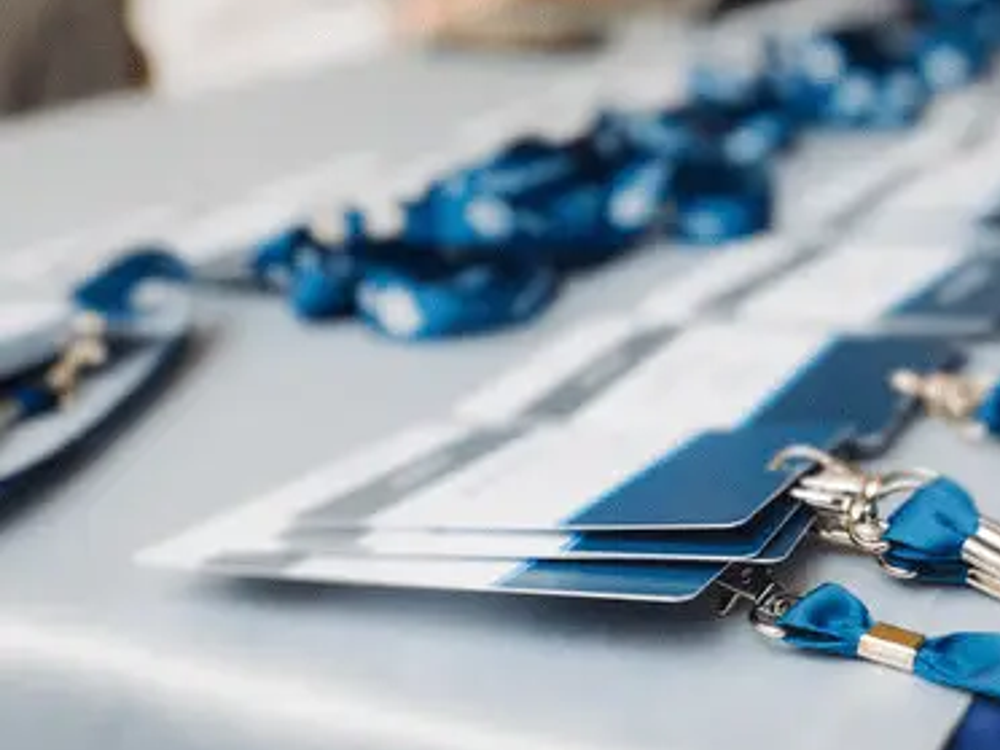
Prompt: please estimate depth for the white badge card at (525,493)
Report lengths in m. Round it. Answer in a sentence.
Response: Looking through the camera, the white badge card at (525,493) is about 0.44 m away.

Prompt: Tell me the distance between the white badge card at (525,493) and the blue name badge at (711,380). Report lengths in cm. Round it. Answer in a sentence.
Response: As the crow flies, the white badge card at (525,493) to the blue name badge at (711,380) is 9 cm.

